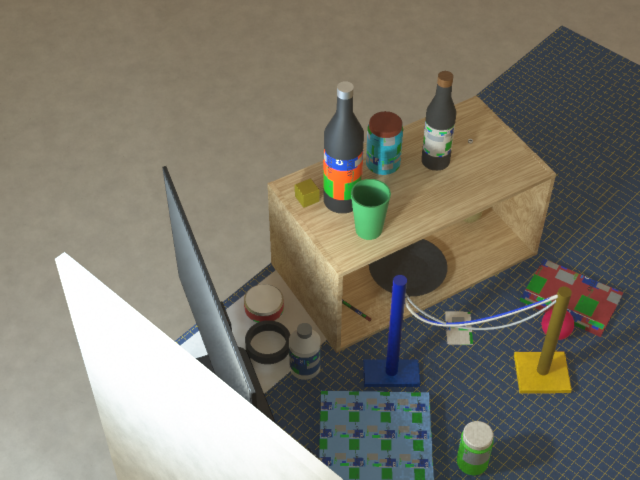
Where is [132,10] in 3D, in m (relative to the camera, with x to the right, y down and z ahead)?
(-0.753, -0.922, 4.409)

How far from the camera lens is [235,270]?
3536 millimetres

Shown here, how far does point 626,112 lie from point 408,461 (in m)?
1.181

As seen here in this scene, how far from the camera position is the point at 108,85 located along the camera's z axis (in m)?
4.115

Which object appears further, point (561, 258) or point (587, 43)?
point (587, 43)

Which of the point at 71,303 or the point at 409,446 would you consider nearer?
the point at 71,303

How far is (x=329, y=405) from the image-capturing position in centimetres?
215.4

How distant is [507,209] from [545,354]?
0.420 meters

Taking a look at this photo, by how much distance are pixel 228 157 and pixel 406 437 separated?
1947 mm

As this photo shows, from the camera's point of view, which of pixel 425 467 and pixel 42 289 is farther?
pixel 42 289

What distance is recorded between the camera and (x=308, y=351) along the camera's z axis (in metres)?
2.171

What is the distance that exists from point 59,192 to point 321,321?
1.750 meters

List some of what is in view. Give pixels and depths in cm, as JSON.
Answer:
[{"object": "card", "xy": [458, 333], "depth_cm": 231.9}, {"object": "can", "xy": [263, 303], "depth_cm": 232.4}]

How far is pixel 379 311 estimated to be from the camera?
234.4cm

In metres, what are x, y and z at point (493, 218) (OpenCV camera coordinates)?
(0.398, -0.049, 2.519)

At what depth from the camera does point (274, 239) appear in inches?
92.58

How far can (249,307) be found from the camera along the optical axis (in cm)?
231.7

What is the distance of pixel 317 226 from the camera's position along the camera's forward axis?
2169 mm
